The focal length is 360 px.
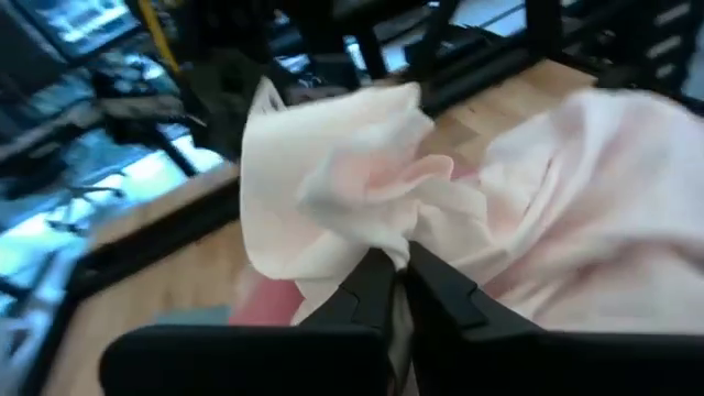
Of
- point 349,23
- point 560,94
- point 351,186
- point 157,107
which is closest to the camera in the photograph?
point 351,186

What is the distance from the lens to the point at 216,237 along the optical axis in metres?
0.49

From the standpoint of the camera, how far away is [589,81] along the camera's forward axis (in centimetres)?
42.2

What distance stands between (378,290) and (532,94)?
18.10 inches

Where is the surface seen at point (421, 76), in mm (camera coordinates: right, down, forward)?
(87, -164, 464)

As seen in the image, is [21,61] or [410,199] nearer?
[410,199]

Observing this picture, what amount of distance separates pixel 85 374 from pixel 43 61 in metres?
3.18

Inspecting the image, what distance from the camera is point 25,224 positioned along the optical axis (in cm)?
277.2

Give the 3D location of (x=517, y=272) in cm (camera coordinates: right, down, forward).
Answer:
(5.8, 2.5, 12.6)

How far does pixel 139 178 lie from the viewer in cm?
294.1

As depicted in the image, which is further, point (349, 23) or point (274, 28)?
point (349, 23)

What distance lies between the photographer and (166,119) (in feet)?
0.82

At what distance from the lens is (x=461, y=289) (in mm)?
72

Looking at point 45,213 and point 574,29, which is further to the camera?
point 45,213

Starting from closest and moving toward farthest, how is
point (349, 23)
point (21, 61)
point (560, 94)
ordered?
point (560, 94) → point (349, 23) → point (21, 61)

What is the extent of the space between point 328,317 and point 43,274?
3320 millimetres

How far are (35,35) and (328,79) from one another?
334.1 centimetres

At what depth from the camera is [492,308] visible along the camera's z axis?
0.212 ft

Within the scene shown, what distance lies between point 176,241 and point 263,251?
43.2cm

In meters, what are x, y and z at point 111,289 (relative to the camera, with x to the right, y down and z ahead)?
(-0.340, 0.123, 0.492)

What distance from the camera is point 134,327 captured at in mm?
421

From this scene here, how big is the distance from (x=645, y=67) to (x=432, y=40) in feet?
1.13

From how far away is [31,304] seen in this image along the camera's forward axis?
2.28m
